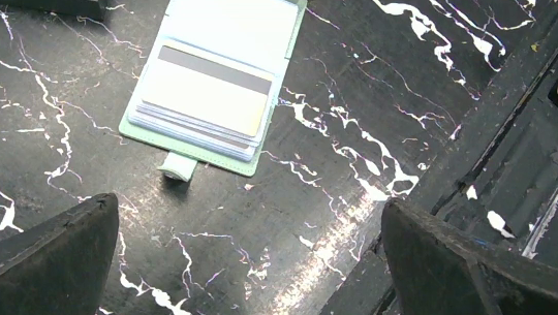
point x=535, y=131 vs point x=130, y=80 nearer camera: point x=130, y=80
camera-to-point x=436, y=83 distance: 15.3 in
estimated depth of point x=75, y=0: 12.4 in
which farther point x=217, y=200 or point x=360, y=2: point x=360, y=2
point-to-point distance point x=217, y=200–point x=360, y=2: 8.5 in
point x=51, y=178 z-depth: 11.8 in
